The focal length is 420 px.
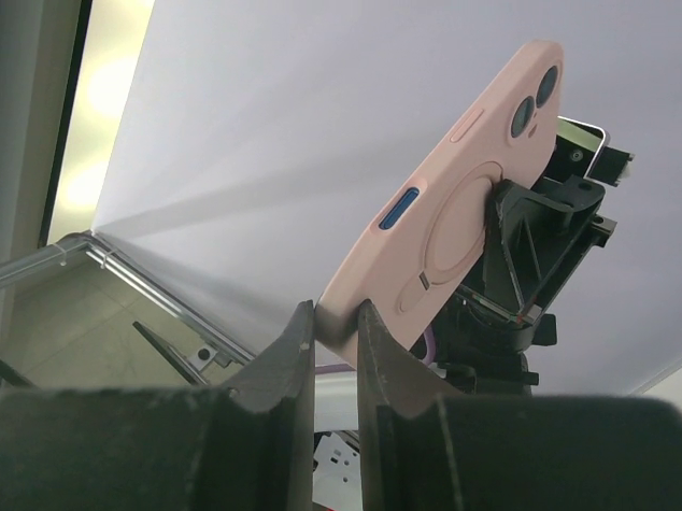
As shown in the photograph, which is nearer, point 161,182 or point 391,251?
point 391,251

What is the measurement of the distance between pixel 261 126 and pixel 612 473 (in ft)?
2.27

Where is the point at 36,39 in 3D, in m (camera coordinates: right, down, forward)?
(-1.206, -0.855, 1.662)

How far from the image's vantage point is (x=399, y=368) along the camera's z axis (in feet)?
0.28

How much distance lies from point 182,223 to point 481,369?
64.9cm

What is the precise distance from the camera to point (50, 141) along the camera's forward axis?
2.08m

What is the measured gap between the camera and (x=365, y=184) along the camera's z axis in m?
0.65

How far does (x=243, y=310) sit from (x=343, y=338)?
0.73 meters

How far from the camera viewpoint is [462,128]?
0.15m

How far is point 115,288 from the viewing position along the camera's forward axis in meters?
3.26

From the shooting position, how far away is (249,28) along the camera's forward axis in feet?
2.02

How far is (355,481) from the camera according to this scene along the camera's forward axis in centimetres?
45.6

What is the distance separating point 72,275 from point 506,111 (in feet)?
12.20

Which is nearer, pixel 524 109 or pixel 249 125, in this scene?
pixel 524 109

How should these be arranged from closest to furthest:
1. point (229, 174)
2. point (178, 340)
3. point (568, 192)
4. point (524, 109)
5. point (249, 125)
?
point (524, 109), point (568, 192), point (249, 125), point (229, 174), point (178, 340)

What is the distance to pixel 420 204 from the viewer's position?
5.67 inches

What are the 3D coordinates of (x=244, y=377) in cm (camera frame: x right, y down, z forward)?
(-1.9, 2.4, 8.3)

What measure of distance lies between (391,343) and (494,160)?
10.4 cm

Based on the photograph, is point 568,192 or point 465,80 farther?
point 465,80

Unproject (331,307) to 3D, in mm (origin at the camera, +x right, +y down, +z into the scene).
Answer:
(-3, 17, 135)

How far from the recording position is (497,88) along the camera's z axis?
6.31 inches

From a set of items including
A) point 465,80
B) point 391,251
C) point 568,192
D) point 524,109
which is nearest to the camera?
point 391,251

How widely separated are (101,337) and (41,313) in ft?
1.44
